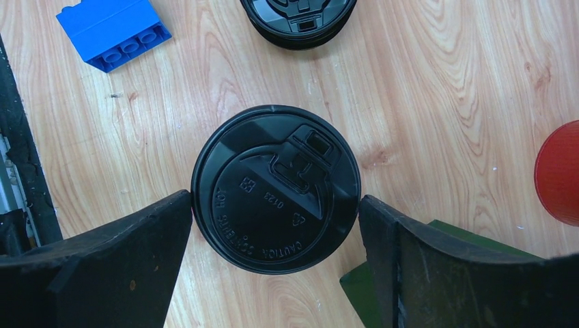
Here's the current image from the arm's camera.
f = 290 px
**Question:** distance camera the black plastic lid @ (276, 179)
Roughly is fine.
**Answer:** approximately 138 millimeters

**Question:** Can the hand, opened 40 millimeters, get around the black plastic lid @ (276, 179)? (Y/N)
**Answer:** N

